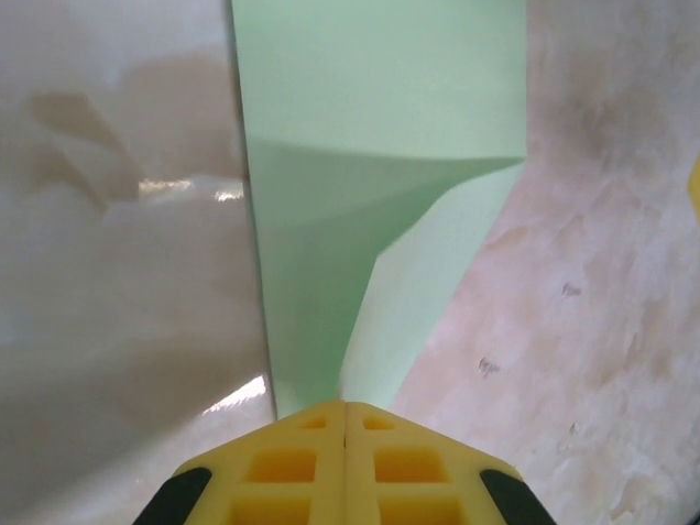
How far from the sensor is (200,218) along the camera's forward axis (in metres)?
0.093

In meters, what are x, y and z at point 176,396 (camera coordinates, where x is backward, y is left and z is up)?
(-0.096, 0.039, -0.030)

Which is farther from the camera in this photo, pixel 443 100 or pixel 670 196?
pixel 670 196

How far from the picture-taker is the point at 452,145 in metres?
0.129

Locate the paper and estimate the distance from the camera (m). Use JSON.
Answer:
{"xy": [372, 162], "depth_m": 0.115}

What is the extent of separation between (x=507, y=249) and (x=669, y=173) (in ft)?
0.401

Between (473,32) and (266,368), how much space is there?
11.1 centimetres

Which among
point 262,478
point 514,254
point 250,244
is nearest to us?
point 262,478

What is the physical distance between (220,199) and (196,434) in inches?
2.16

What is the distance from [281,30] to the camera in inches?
3.76

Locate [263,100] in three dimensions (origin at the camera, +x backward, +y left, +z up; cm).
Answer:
(-9.6, 1.9, 3.6)

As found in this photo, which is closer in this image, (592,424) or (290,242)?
(290,242)

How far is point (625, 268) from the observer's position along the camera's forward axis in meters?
0.202

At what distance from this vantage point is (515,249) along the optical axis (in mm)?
154

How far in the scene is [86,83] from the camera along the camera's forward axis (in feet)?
0.255

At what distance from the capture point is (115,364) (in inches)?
3.48

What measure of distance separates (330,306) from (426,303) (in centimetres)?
3.5

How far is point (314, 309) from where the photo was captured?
0.368 feet
